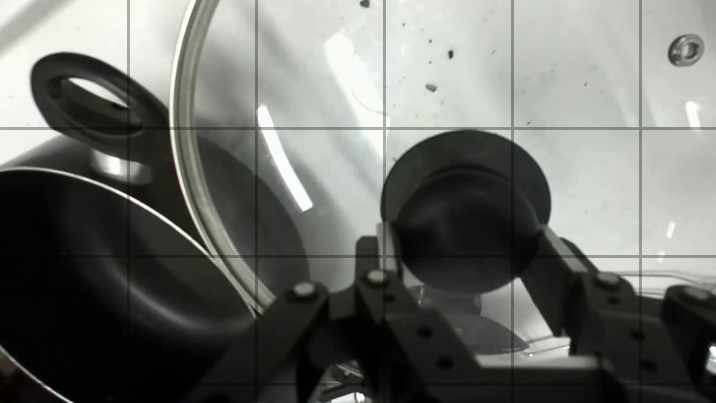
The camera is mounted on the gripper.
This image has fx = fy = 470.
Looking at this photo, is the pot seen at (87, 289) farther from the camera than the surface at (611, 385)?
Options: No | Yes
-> Yes
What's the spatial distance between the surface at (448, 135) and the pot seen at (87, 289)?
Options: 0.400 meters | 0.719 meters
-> 0.400 meters
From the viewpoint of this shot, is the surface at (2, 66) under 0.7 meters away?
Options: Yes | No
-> Yes
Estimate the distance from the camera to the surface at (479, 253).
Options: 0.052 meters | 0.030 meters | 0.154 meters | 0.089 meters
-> 0.154 meters
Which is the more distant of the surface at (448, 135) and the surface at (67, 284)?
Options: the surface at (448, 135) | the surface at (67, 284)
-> the surface at (67, 284)
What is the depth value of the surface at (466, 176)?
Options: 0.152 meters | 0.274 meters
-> 0.152 meters
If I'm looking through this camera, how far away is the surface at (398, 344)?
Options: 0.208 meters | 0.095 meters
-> 0.095 meters
